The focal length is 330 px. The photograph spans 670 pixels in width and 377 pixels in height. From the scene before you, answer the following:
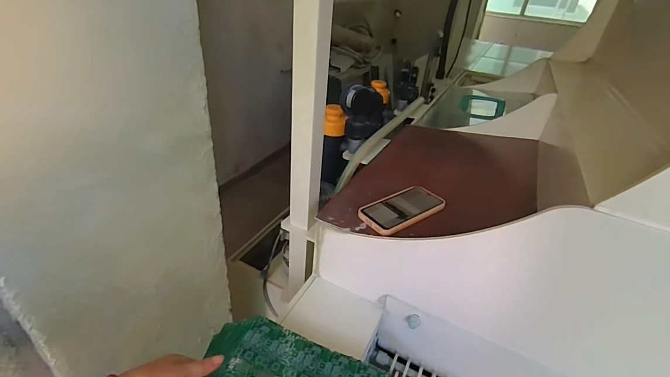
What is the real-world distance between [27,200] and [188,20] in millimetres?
320

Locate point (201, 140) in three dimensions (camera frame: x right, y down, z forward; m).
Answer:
(-0.238, -0.086, 0.595)

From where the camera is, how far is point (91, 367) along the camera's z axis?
0.533 m

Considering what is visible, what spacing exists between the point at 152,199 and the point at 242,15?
2.148 m

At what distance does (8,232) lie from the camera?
0.375 meters

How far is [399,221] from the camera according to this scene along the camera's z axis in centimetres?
57.6

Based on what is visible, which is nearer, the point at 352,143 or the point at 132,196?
the point at 132,196

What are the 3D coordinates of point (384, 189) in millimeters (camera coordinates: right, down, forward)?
(100, 2, 676)

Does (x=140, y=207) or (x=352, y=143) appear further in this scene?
(x=352, y=143)

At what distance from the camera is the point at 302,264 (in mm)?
716

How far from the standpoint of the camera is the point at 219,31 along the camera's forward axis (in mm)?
2238

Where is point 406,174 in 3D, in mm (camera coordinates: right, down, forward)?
(156, -31, 730)

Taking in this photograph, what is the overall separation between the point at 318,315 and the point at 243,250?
63.4 cm

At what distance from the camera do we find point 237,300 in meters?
1.118

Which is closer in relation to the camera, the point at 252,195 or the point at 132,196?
the point at 132,196

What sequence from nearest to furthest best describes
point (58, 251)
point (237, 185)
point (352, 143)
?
point (58, 251)
point (352, 143)
point (237, 185)

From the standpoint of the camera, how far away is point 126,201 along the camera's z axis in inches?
19.72

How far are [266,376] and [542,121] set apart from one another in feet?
2.715

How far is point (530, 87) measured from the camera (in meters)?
1.325

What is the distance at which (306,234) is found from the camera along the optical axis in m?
0.670

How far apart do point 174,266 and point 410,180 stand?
0.500 metres

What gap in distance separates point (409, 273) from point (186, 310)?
477mm

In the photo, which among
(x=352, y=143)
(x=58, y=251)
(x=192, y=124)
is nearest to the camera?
(x=58, y=251)
